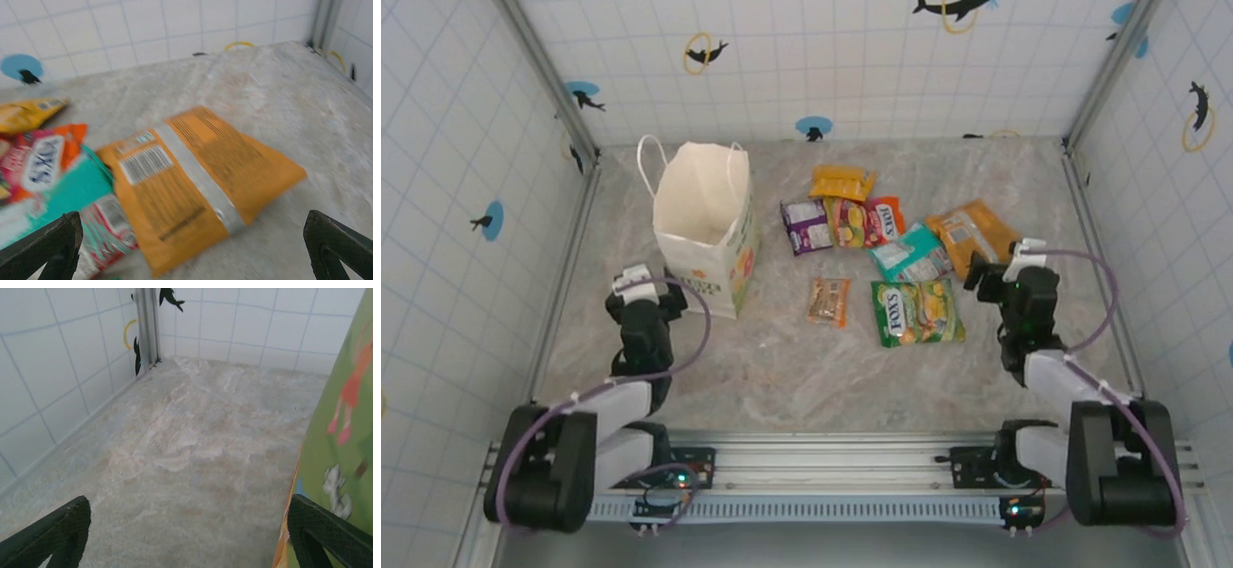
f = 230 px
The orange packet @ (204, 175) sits 12cm from the gripper's fingertips.
